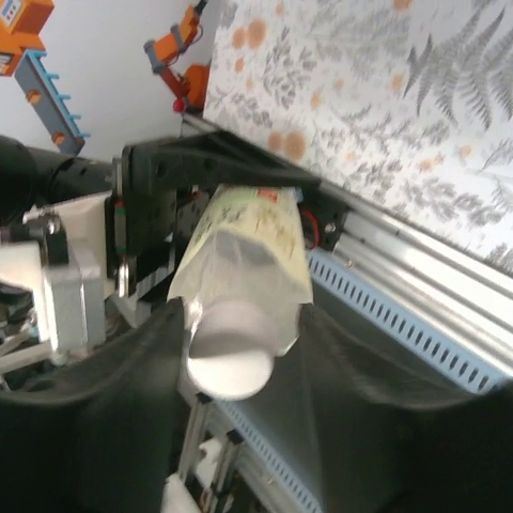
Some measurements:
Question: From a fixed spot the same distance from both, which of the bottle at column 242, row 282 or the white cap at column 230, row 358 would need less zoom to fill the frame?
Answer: the bottle

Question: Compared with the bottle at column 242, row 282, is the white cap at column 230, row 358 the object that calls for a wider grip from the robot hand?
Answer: no

